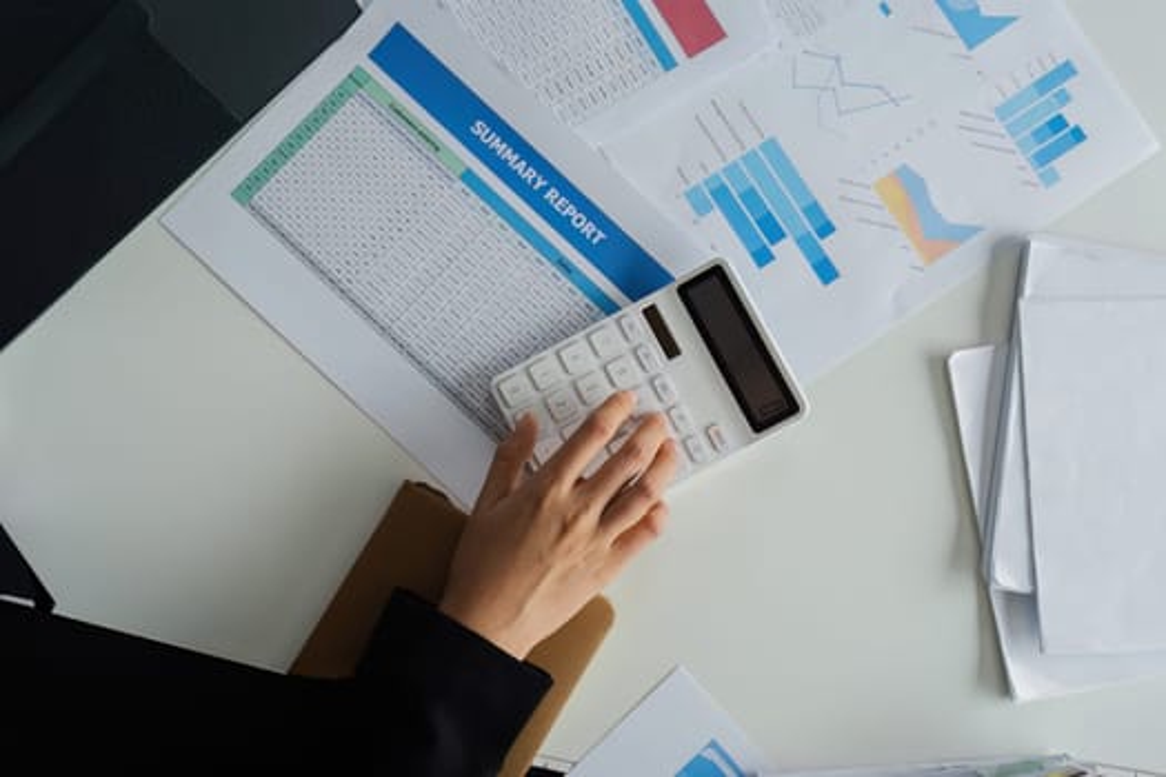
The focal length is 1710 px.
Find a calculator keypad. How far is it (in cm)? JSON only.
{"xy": [596, 382], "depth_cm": 104.3}
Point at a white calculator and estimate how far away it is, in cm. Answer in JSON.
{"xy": [665, 371], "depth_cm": 104.6}
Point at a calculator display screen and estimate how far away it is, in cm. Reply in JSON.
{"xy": [738, 349], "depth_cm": 104.5}
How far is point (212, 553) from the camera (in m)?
1.04
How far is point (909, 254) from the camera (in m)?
1.07
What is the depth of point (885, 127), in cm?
107.3
